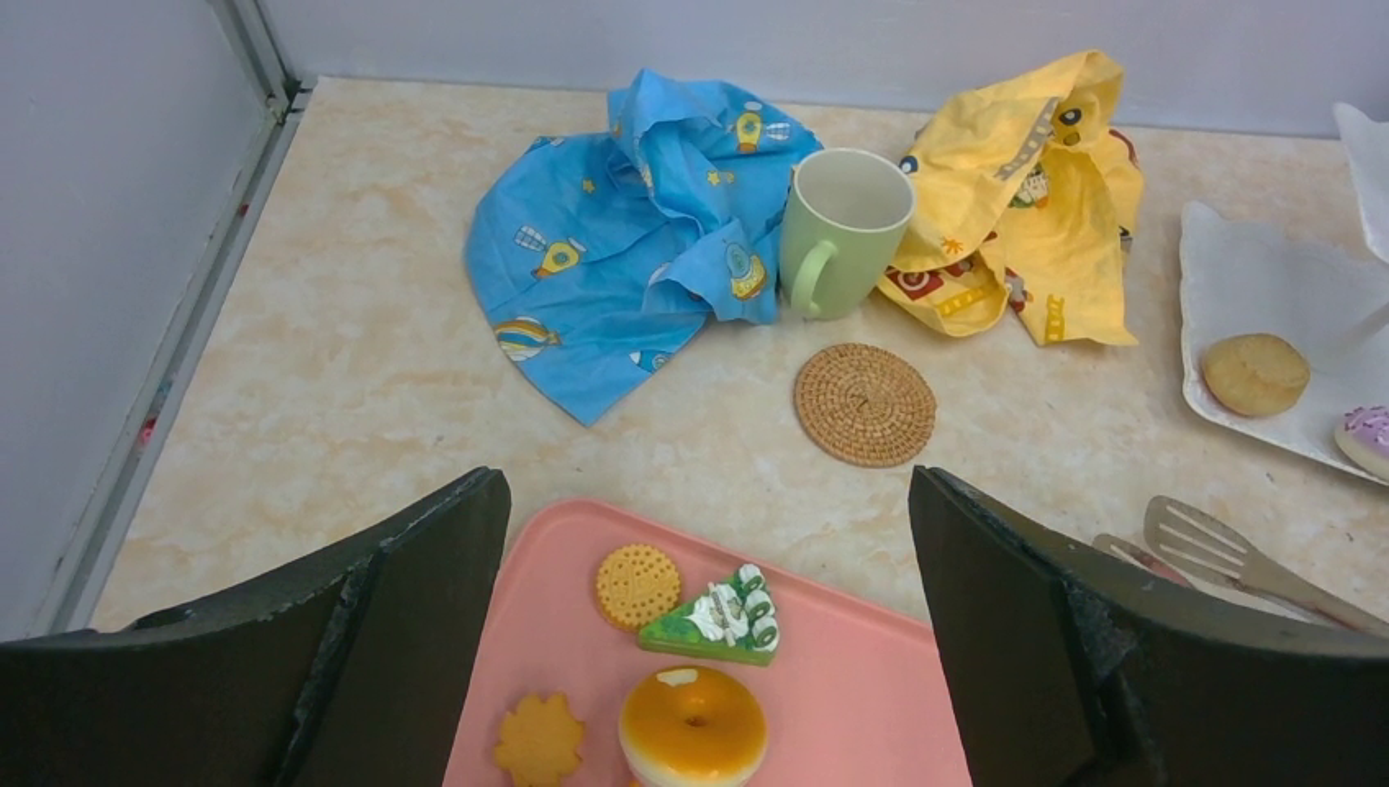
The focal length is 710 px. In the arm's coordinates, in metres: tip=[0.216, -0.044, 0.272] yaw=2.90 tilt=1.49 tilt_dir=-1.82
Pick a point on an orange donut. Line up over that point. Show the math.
Orange donut: pixel (692, 725)
Spot straight below the gripper: (659, 709)
Error right in the image ≈ 0.015 m
Error up in the image ≈ -0.007 m
Image right, in the arm's axes = (cos(yaw), sin(yaw)) = (cos(2.90), sin(2.90)) = (-0.971, 0.239)
Image up, in the arm's axes = (-sin(yaw), cos(yaw)) = (-0.239, -0.971)
Move = error right × image right + error up × image up = 0.015 × (-0.971, 0.239) + (-0.007) × (-0.239, -0.971) = (-0.013, 0.010) m
New position = tip + move = (0.216, -0.044) + (-0.013, 0.010) = (0.203, -0.034) m
Distance to move = √((-0.013)² + 0.010²) = 0.016 m
Lined up before the move (within 0.02 m)? 0.016 < 0.02, so yes
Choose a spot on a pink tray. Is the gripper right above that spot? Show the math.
Pink tray: pixel (850, 692)
Spot straight below the gripper: (659, 709)
Error right in the image ≈ 0.105 m
Error up in the image ≈ 0.019 m
Image right, in the arm's axes = (cos(yaw), sin(yaw)) = (cos(2.90), sin(2.90)) = (-0.971, 0.239)
Image up, in the arm's axes = (-sin(yaw), cos(yaw)) = (-0.239, -0.971)
Move = error right × image right + error up × image up = 0.105 × (-0.971, 0.239) + 0.019 × (-0.239, -0.971) = (-0.106, 0.007) m
New position = tip + move = (0.216, -0.044) + (-0.106, 0.007) = (0.110, -0.037) m
Distance to move = √((-0.106)² + 0.007²) = 0.106 m
Lined up (within 0.02 m)? 0.106 ≥ 0.02, so no
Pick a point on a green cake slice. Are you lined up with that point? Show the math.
Green cake slice: pixel (721, 627)
Spot straight below the gripper: (659, 709)
Error right in the image ≈ 0.029 m
Error up in the image ≈ 0.039 m
Image right, in the arm's axes = (cos(yaw), sin(yaw)) = (cos(2.90), sin(2.90)) = (-0.971, 0.239)
Image up, in the arm's axes = (-sin(yaw), cos(yaw)) = (-0.239, -0.971)
Move = error right × image right + error up × image up = 0.029 × (-0.971, 0.239) + 0.039 × (-0.239, -0.971) = (-0.037, -0.031) m
New position = tip + move = (0.216, -0.044) + (-0.037, -0.031) = (0.179, -0.075) m
Distance to move = √((-0.037)² + (-0.031)²) = 0.048 m
Lined up (within 0.02 m)? 0.048 ≥ 0.02, so no
